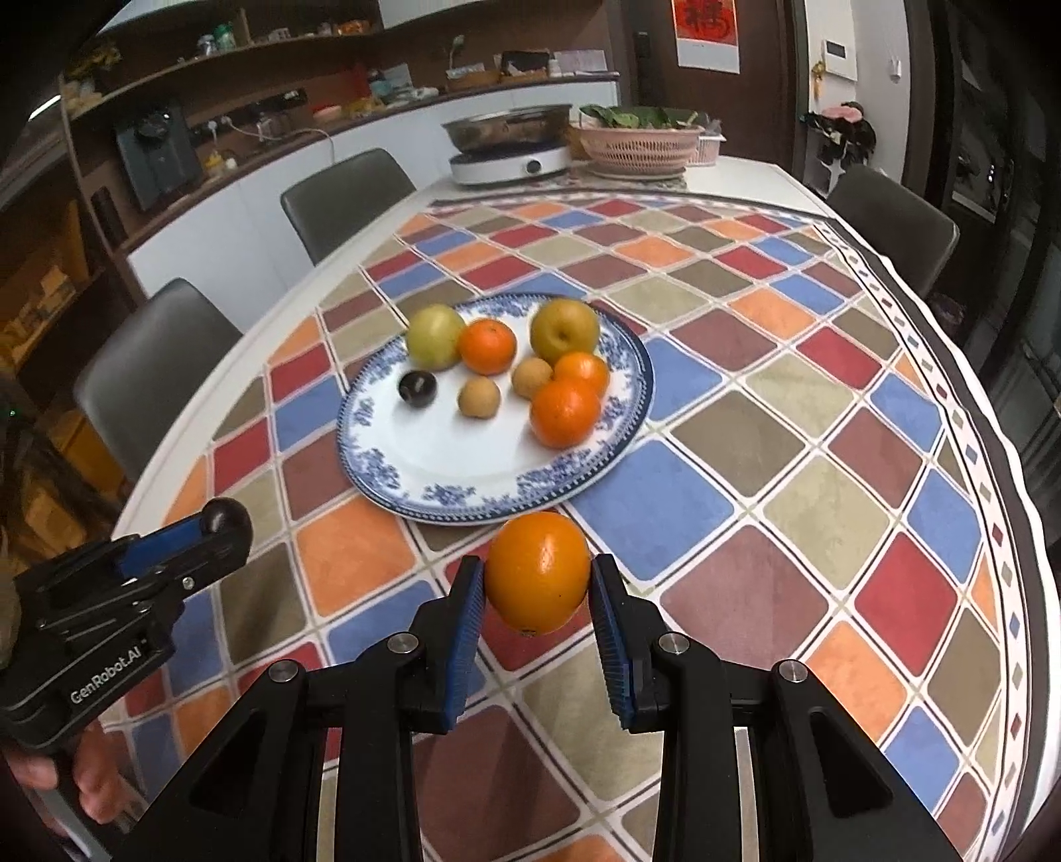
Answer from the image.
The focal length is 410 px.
### If the items were numbered upward starting from the bottom of the picture, which of the dark fruit near 418,387 or the orange near 536,581 gets the smaller number?
Options: the orange | the dark fruit
the orange

### If paint floods the photo upward from the bottom, does the small tan fruit near 481,396 stay clear of it longer than the orange near 536,581?
Options: yes | no
yes

